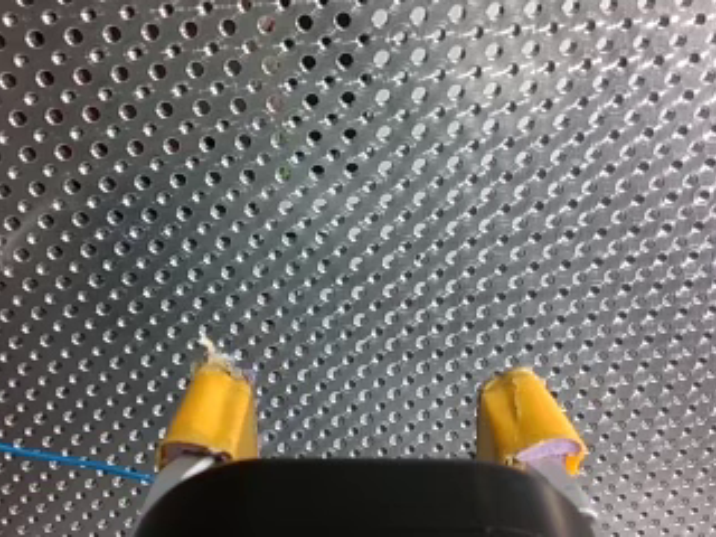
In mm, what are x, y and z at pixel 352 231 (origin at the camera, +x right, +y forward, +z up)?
(-3, 409, 22)

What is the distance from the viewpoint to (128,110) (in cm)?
37.5

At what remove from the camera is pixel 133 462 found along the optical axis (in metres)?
0.477

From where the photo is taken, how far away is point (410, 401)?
1.525ft

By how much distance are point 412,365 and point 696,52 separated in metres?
0.249

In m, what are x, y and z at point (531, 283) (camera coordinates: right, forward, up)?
(0.110, 0.429, -0.009)

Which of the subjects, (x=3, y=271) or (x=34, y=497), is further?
(x=34, y=497)

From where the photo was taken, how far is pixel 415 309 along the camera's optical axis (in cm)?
43.4

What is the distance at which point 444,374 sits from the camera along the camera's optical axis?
456 mm

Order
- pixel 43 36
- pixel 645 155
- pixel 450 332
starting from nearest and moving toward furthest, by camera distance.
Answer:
pixel 43 36
pixel 645 155
pixel 450 332

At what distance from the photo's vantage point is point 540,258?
0.421 meters

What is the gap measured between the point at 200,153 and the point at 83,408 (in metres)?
0.200

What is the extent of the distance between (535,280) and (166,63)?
0.831 ft

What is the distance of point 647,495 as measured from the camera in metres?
0.513

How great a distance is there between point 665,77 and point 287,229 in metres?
0.229

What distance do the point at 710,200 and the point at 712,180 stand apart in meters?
0.013

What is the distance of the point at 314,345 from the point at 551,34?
233mm

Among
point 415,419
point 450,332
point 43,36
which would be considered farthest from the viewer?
point 415,419

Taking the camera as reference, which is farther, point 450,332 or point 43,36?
point 450,332

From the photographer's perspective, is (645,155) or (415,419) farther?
(415,419)

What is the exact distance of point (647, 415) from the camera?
0.478 m

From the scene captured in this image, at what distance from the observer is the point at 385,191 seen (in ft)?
1.307

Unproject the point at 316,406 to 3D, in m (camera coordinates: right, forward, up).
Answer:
(-0.029, 0.463, -0.095)
